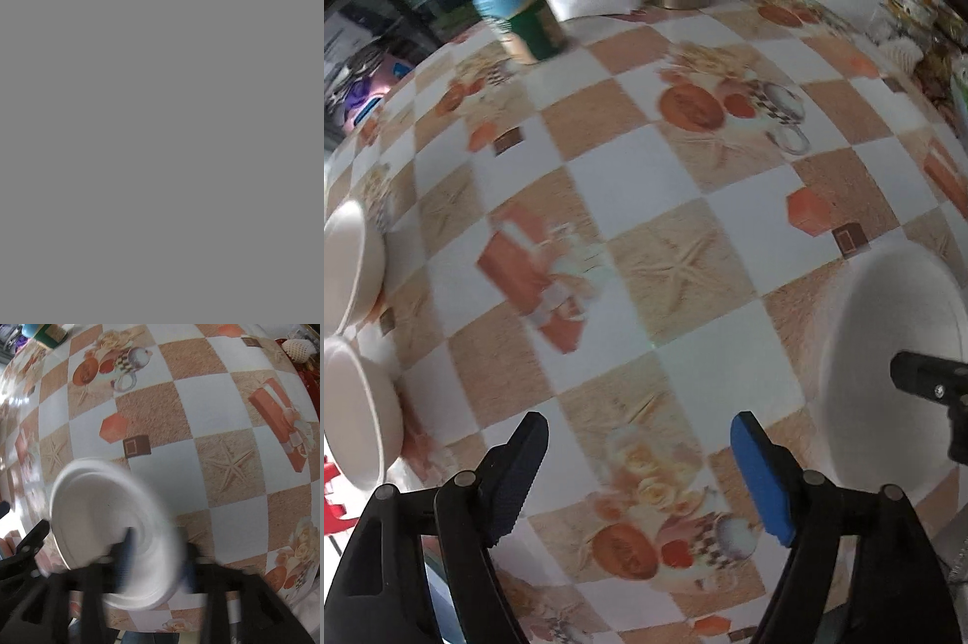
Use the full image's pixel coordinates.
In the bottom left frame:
The z-distance from the camera to the worktop at pixel (177, 405) is 11.7 cm.
Of the plate at pixel (101, 510) and point (223, 568), nearest the camera position is point (223, 568).
The worktop at pixel (177, 405) lies at a distance from the plate at pixel (101, 510) of about 11.6 cm.
Point (103, 536) lies at roughly 13.7 cm from the camera.
